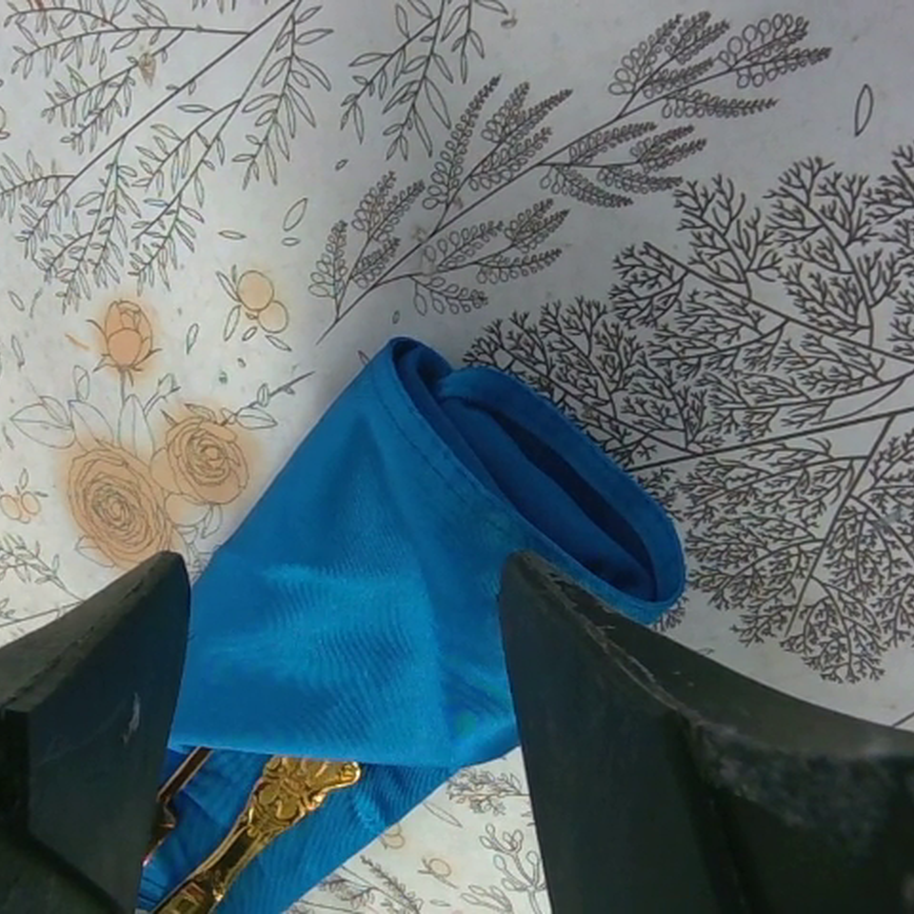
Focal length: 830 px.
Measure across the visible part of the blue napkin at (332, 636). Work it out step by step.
True size ~ 7.7 cm
Endpoints: (233, 537), (461, 766)
Apparent size = sqrt((461 - 233)**2 + (766 - 537)**2) = 323 px
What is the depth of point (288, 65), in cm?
17.4
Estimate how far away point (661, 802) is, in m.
0.071
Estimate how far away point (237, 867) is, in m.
0.266
